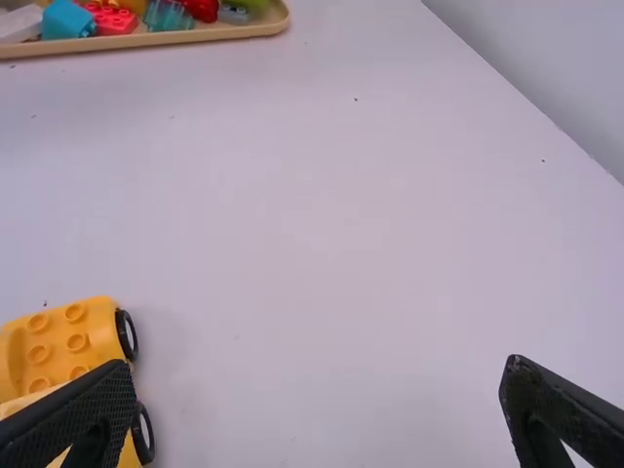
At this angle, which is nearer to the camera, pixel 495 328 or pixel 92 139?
pixel 495 328

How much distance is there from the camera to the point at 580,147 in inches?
14.72

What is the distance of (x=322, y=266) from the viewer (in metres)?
0.245

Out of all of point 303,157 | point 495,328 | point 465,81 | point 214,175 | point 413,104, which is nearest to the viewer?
point 495,328

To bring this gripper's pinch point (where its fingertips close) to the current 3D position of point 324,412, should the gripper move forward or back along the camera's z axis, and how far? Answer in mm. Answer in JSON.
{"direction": "forward", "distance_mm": 99}

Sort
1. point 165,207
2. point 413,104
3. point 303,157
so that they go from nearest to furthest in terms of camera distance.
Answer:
point 165,207 < point 303,157 < point 413,104

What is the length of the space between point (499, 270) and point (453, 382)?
0.295 ft

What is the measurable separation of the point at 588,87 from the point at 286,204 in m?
0.313

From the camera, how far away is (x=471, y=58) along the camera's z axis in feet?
1.398

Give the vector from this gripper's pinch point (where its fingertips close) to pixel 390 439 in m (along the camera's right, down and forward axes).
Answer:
(0.038, 0.066, 0.096)

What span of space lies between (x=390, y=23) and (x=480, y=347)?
0.390m

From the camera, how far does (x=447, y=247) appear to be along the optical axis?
26.5 centimetres

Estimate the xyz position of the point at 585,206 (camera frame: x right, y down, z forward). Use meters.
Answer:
(0.221, -0.026, 0.308)

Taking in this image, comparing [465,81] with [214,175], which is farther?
[465,81]

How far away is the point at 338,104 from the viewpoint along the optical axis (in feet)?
1.133

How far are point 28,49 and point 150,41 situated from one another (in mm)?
99

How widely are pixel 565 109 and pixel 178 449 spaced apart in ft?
1.441

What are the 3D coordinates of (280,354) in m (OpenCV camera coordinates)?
(-0.018, 0.063, 0.209)

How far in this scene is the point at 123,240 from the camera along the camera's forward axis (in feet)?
0.785

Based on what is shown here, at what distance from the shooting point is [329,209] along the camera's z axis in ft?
0.896

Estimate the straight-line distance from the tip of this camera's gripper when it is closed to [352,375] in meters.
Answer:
0.120

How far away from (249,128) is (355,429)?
235 millimetres

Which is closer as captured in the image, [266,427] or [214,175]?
[266,427]

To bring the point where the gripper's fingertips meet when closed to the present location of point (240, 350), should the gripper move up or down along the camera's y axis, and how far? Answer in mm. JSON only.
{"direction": "down", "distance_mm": 26}

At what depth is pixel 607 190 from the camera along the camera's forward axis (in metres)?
0.322

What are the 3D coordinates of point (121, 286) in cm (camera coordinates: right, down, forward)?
(-11.2, 2.8, 22.1)

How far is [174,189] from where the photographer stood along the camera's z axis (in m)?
0.267
